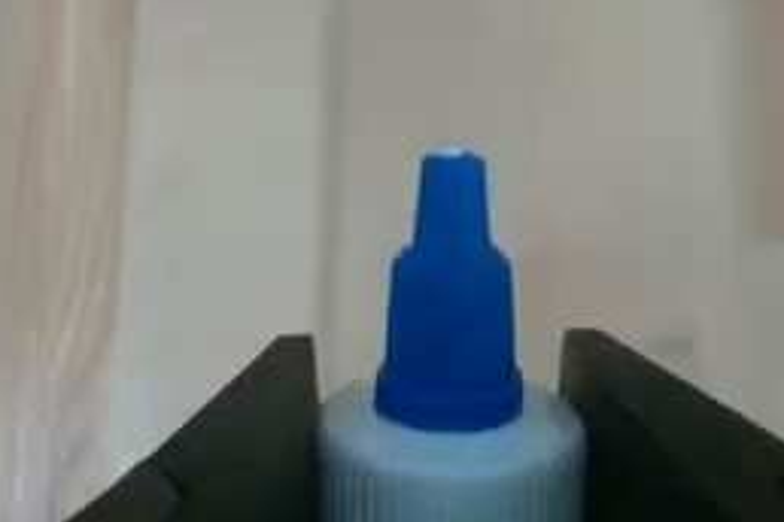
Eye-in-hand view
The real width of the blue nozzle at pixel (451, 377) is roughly 0.4 in.
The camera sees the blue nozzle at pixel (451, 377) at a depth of 3.6 in.
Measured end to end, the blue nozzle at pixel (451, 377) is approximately 1.0 in.
